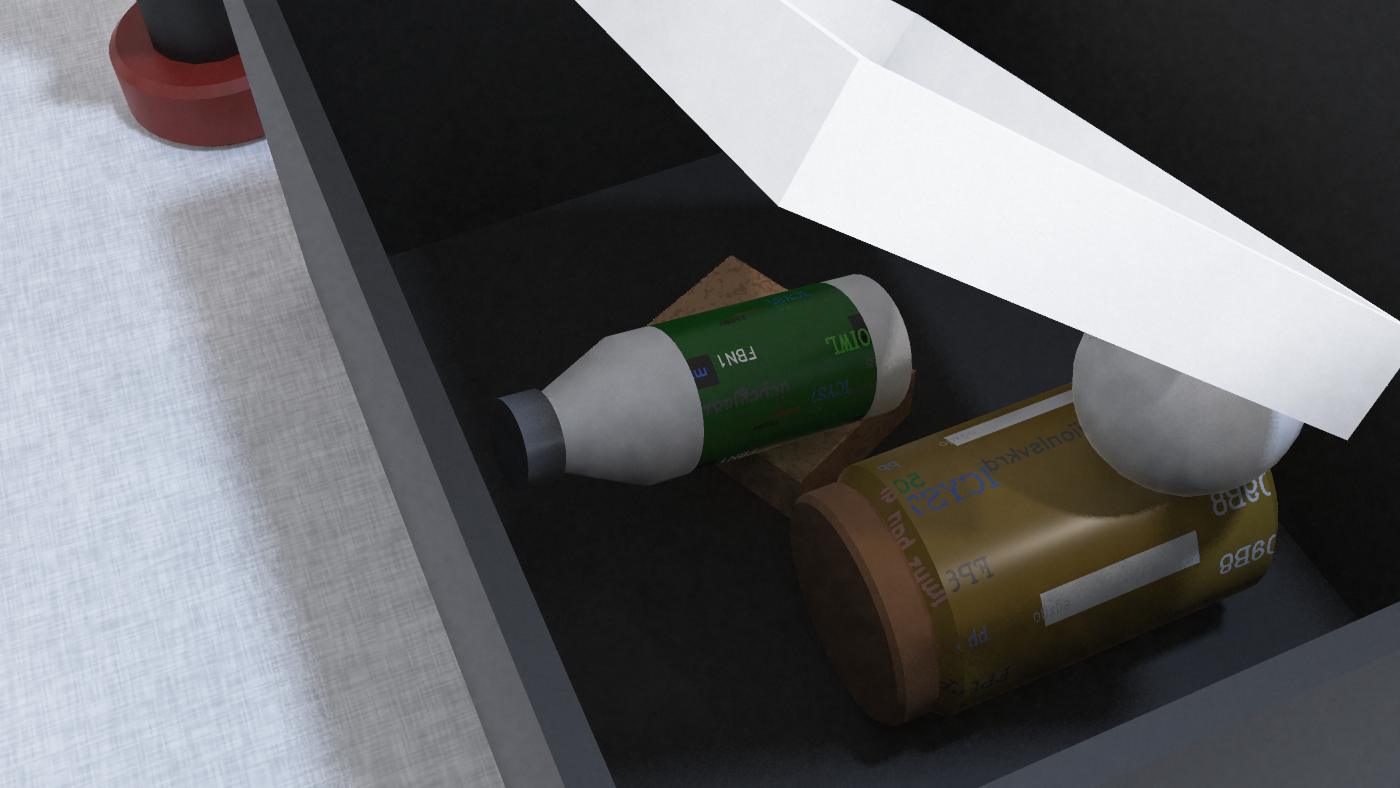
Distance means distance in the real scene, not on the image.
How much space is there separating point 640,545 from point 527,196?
18.0 centimetres

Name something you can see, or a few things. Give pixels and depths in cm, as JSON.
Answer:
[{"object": "bottle", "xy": [710, 388], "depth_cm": 48.6}, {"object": "tray", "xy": [1006, 193], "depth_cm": 29.6}]

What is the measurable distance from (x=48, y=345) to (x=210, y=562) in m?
0.137

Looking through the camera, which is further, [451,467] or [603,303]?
[603,303]

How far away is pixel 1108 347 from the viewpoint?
432mm

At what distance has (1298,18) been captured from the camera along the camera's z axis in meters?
0.460

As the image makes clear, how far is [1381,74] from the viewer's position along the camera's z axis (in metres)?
0.436

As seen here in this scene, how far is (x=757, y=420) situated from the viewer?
1.631ft

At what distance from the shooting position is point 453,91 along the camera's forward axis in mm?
599

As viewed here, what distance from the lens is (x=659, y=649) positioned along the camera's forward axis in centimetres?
52.8

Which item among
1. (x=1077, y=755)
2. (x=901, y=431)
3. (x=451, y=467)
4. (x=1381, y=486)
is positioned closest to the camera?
(x=1077, y=755)

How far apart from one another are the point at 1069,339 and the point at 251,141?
0.376 meters

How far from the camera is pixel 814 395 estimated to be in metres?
0.506

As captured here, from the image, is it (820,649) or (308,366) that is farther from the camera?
(308,366)

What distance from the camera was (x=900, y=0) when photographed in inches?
26.09

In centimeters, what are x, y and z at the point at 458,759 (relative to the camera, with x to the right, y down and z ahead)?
(-8.0, 12.1, 50.7)

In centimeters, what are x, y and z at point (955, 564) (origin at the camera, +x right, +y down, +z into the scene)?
(7.6, 5.1, 45.3)

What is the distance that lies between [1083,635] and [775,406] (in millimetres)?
120
